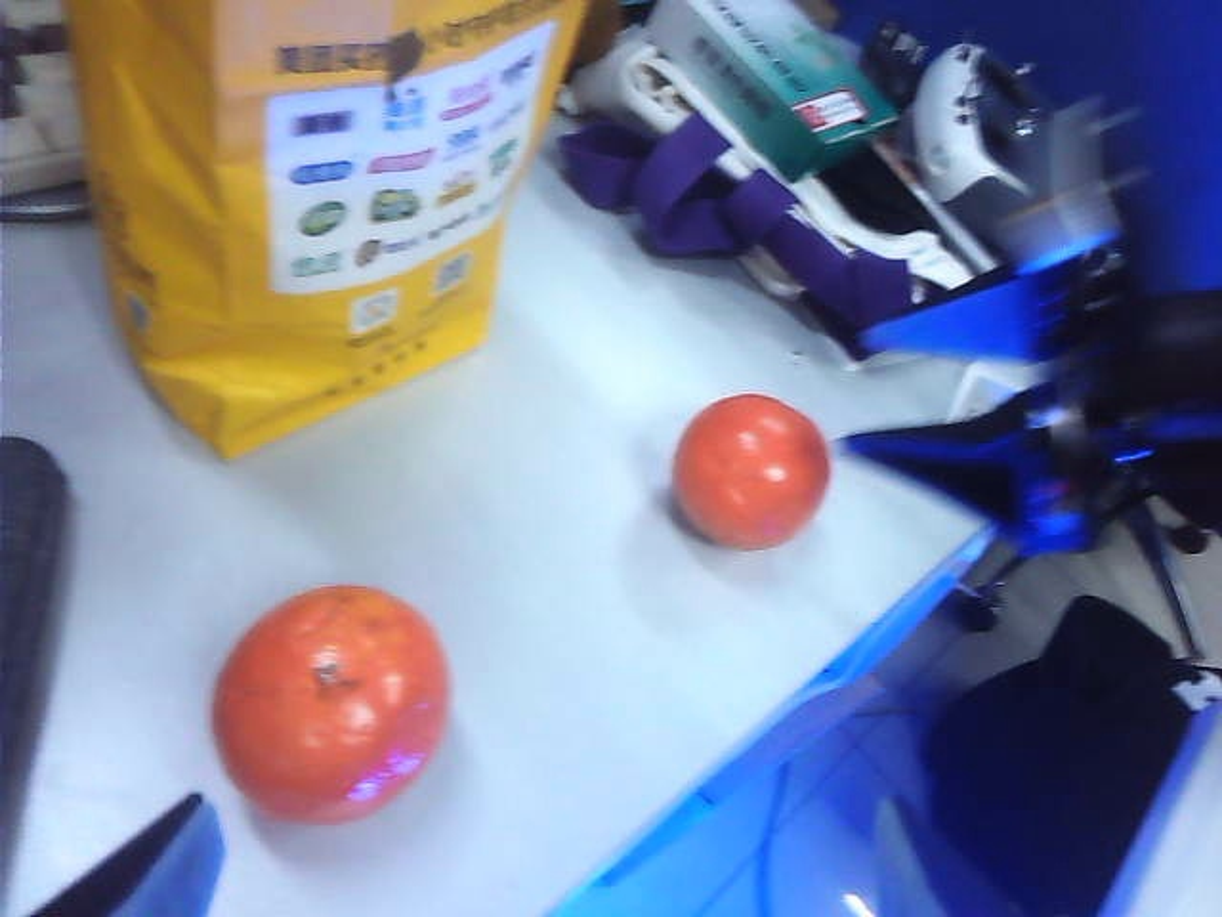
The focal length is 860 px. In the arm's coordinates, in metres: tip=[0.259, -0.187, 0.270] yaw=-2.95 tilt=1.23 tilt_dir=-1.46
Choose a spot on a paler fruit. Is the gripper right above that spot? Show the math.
Paler fruit: at (331, 702)
Going straight down, the gripper lands: below the image
Error right in the image ≈ -0.045 m
Error up in the image ≈ 0.085 m
Image right, in the arm's axes = (cos(yaw), sin(yaw)) = (cos(-2.95), sin(-2.95)) = (-0.982, -0.190)
Image up, in the arm's axes = (-sin(yaw), cos(yaw)) = (0.190, -0.982)
Move = error right × image right + error up × image up = -0.045 × (-0.982, -0.190) + 0.085 × (0.190, -0.982) = (0.060, -0.075) m
Target = tip + move = (0.259, -0.187) + (0.060, -0.075) = (0.319, -0.262) m
Length of the move = √(0.060² + (-0.075)²) = 0.096 m
Lined up (within 0.02 m)? 0.096 ≥ 0.02, so no
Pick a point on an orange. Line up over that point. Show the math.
Orange: at (751, 470)
Going straight down, the gripper lands: below the image
Error right in the image ≈ 0.109 m
Error up in the image ≈ 0.224 m
Image right, in the arm's axes = (cos(yaw), sin(yaw)) = (cos(-2.95), sin(-2.95)) = (-0.982, -0.190)
Image up, in the arm's axes = (-sin(yaw), cos(yaw)) = (0.190, -0.982)
Move = error right × image right + error up × image up = 0.109 × (-0.982, -0.190) + 0.224 × (0.190, -0.982) = (-0.064, -0.241) m
Target = tip + move = (0.259, -0.187) + (-0.064, -0.241) = (0.195, -0.428) m
Length of the move = √((-0.064)² + (-0.241)²) = 0.249 m
Lined up before the move (within 0.02 m)? 0.249 ≥ 0.02, so no
